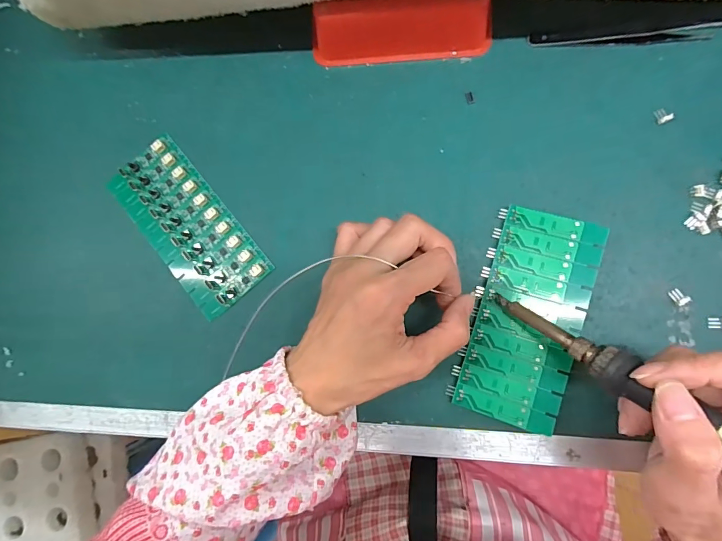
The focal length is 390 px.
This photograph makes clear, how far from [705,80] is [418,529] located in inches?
15.57

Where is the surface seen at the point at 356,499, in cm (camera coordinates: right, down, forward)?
(-0.4, 22.9, 39.2)

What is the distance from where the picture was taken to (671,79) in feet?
0.875

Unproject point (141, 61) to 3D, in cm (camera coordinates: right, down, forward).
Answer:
(-17.5, -16.7, 31.2)

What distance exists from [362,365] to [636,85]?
265mm

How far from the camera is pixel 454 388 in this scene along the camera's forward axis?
0.265 m

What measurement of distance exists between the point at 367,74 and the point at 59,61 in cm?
25.1

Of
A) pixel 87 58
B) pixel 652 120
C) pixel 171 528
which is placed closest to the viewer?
pixel 171 528

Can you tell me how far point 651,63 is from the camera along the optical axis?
269mm

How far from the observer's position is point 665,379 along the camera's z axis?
17.8 cm

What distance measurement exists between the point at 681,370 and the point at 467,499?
24.4 centimetres

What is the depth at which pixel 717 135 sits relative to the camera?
261mm

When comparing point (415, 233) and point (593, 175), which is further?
point (593, 175)

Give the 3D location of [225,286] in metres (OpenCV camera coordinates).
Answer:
(-0.100, 0.012, 0.289)

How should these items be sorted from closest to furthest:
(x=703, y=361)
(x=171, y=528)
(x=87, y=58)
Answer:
(x=703, y=361) < (x=171, y=528) < (x=87, y=58)

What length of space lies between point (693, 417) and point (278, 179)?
27.3 cm

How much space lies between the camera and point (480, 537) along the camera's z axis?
1.074 feet

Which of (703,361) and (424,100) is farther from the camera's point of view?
(424,100)

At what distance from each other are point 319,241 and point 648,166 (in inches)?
9.11

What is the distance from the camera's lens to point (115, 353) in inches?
11.76

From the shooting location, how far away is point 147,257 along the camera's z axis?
0.299 m

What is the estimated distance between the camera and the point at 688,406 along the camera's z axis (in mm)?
171

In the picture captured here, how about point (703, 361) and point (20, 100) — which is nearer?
point (703, 361)
